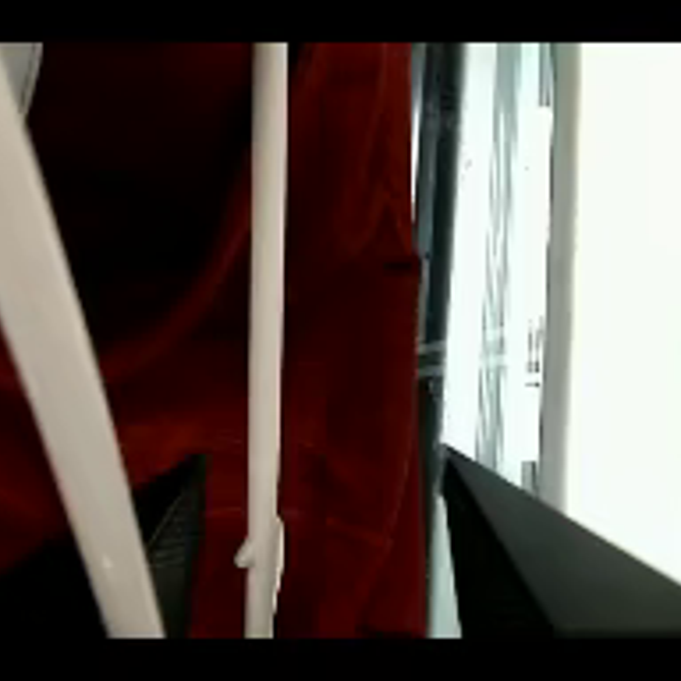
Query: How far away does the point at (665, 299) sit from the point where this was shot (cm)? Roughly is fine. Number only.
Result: 31
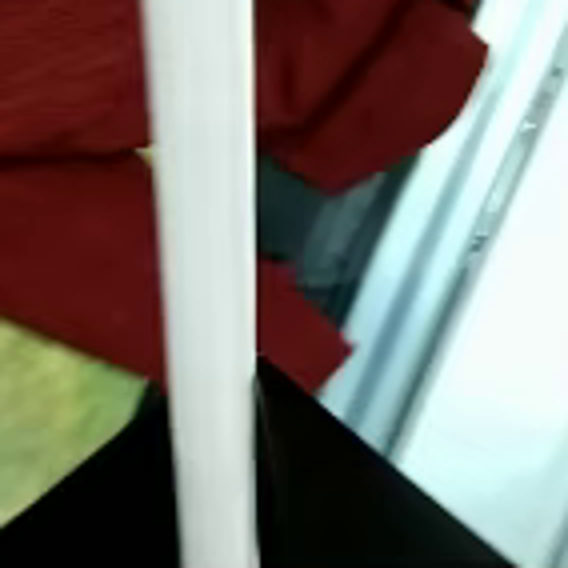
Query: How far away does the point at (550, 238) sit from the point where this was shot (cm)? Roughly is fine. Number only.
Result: 39
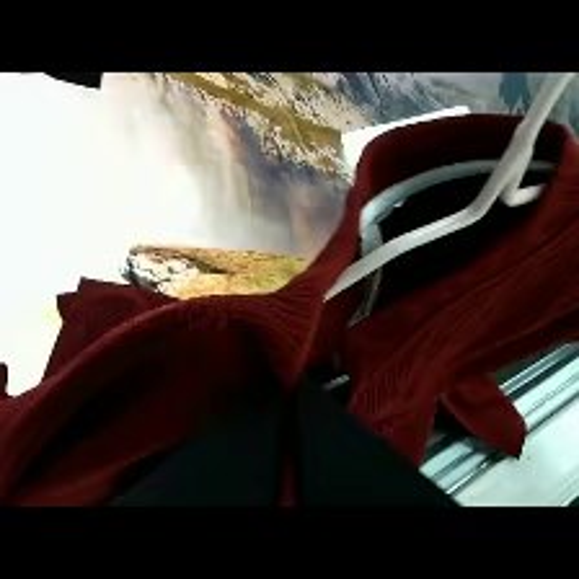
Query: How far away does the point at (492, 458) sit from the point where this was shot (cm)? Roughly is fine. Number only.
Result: 68
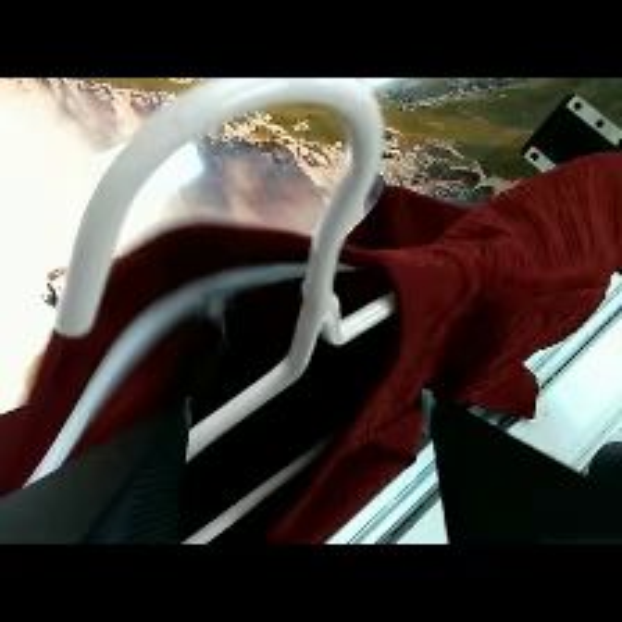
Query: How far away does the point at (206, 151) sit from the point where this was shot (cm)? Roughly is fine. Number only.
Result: 66
